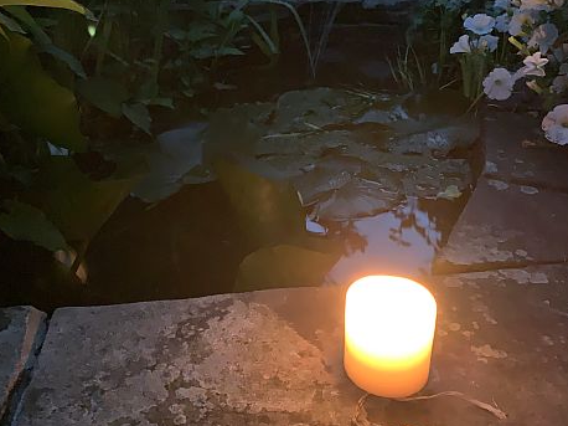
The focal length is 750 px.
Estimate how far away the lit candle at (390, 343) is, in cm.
92.9
